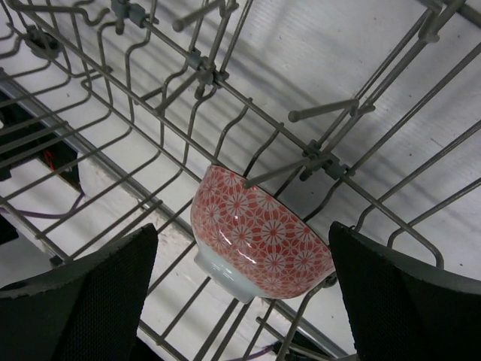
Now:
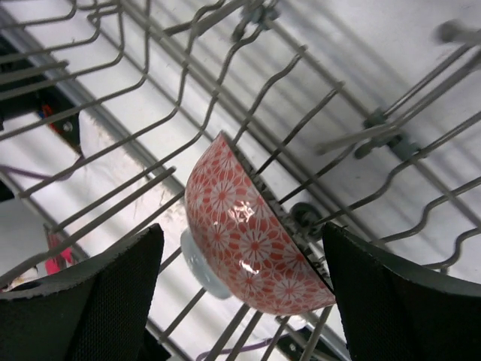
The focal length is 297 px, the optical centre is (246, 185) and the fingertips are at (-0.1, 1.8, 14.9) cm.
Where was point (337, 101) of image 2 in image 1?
[282, 136]
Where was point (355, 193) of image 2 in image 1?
[306, 208]
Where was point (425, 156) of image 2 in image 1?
[352, 174]
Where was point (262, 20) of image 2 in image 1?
[215, 82]
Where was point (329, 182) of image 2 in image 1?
[285, 200]
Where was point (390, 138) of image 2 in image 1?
[323, 163]
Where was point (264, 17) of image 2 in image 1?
[217, 80]
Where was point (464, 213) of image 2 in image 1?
[389, 216]
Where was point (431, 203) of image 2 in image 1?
[365, 211]
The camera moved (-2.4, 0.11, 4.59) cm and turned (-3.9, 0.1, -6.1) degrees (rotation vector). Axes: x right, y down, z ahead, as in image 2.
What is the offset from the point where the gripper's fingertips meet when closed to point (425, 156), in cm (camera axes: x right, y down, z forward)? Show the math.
In image 1: (352, 174)
Lens distortion: small
Without the rotation = (352, 174) rotated by (3.9, -0.1, 6.1) degrees = (353, 165)
Disparity in x = 353 - 425 = -72 px
Pixels from centre = 353 - 246 = 107 px
Depth = (focal length * move right - pixels from centre * move ahead) / disparity = (297 * (-2.4) - 107 * 4.59) / (-72) = (-712.8 - 491.13) / (-72) = -1203.93 / (-72) = 16.7 cm
Right of the camera ≈ 10.2 cm
Down from the camera ≈ -1.7 cm
Offset = (right, down, depth) - fingertips = (10.2, -1.7, 16.7) - (-0.1, 1.8, 14.9) = (10.3, -3.5, 1.8) cm
If I closed now, would that point be between the fingertips? no
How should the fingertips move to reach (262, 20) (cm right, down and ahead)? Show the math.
In image 1: (215, 82)
Lens distortion: small
Without the rotation = (215, 82) rotated by (3.9, -0.1, 6.1) degrees = (226, 56)
Disparity in x = 226 - 262 = -36 px
Pixels from centre = 226 - 246 = -20 px
Depth = (focal length * move right - pixels from centre * move ahead) / disparity = (297 * (-2.4) - (-20) * 4.59) / (-36) = (-712.8 - (-91.8)) / (-36) = -621 / (-36) = 17.2 cm
Right of the camera = (x - centre x) * depth / focal length = (262 - 246) * 17.2 / 297 = 0.9 cm
Down from the camera = (y - centre y) * depth / focal length = (20 - 185) * 17.2 / 297 = -9.6 cm
Offset = (right, down, depth) - fingertips = (0.9, -9.6, 17.2) - (-0.1, 1.8, 14.9) = (1.0, -11.4, 2.3) cm
If I closed now, would that point be between the fingertips? no
